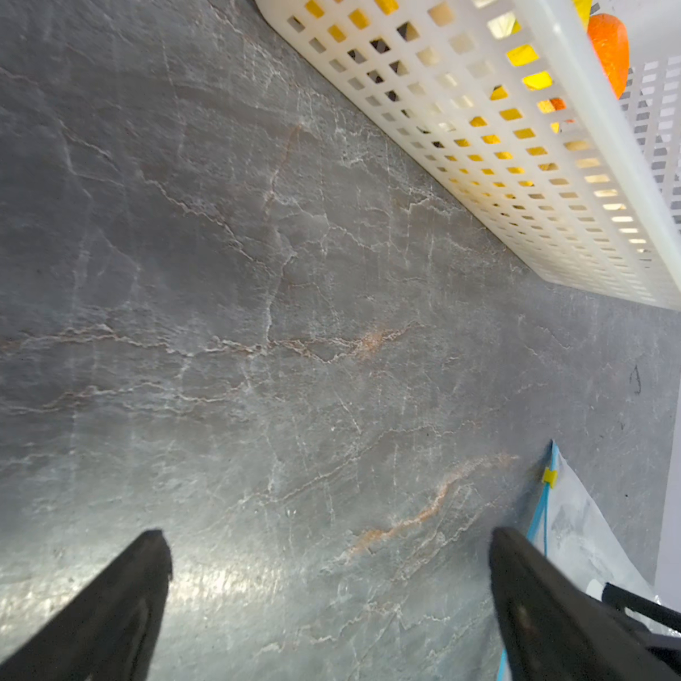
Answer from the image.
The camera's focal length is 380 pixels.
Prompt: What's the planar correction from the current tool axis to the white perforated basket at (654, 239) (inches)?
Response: right 5 in, then up 2 in

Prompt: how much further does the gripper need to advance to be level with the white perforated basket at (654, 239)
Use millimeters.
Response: 84 mm

